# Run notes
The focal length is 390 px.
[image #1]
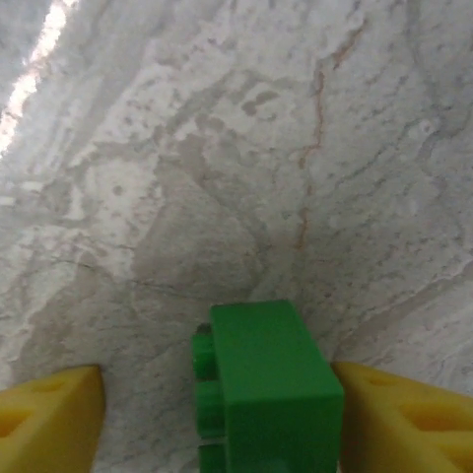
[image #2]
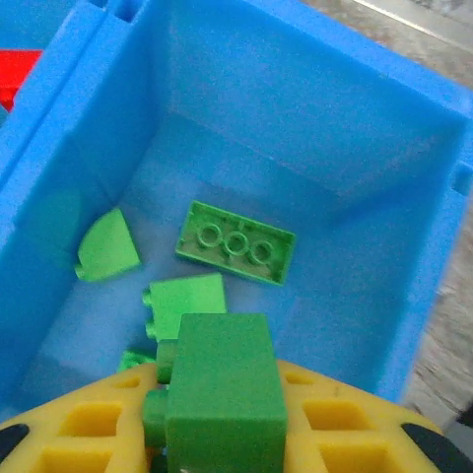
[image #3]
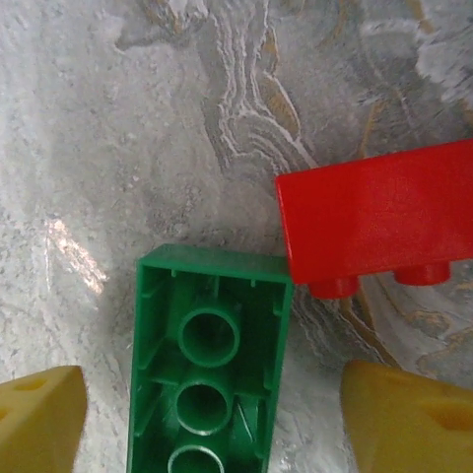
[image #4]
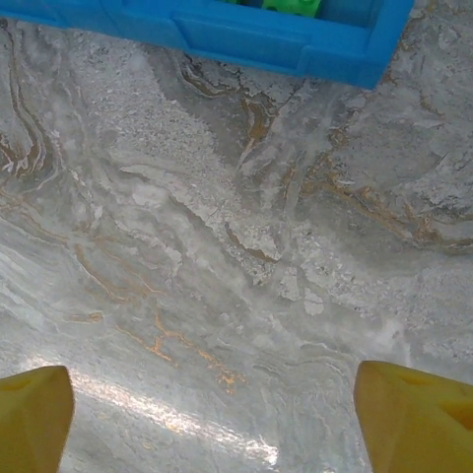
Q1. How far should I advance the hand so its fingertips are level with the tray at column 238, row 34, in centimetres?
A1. 15.3 cm ahead.

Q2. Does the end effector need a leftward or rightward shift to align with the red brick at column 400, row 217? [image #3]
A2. My answer: right.

